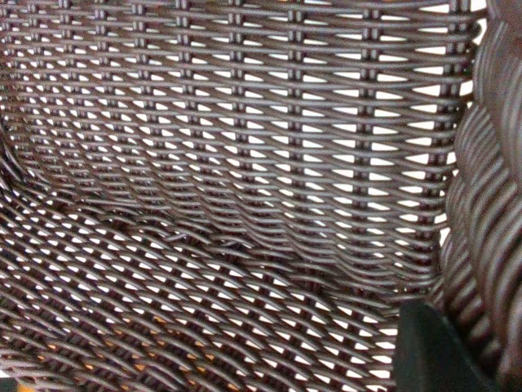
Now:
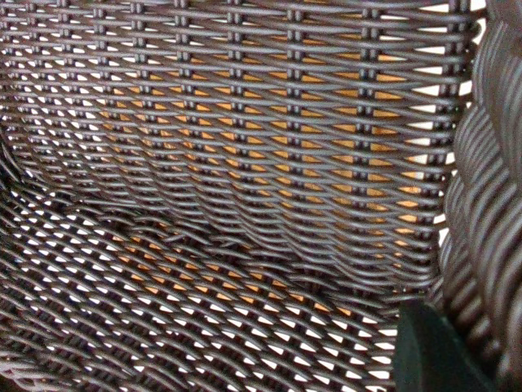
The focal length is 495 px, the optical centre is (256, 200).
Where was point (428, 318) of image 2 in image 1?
on the gripper
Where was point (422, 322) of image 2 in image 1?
on the gripper
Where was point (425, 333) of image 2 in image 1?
on the gripper
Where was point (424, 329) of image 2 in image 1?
on the gripper
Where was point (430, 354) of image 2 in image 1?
on the gripper
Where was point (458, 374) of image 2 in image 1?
on the gripper
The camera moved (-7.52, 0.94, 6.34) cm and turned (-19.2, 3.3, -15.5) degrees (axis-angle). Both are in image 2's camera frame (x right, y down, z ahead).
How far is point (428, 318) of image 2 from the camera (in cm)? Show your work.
Match in image 1: it moves with the camera, so can't triangulate
Depth ≈ 11.0 cm
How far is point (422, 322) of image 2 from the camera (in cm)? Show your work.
Match in image 1: it moves with the camera, so can't triangulate
Depth ≈ 10.8 cm
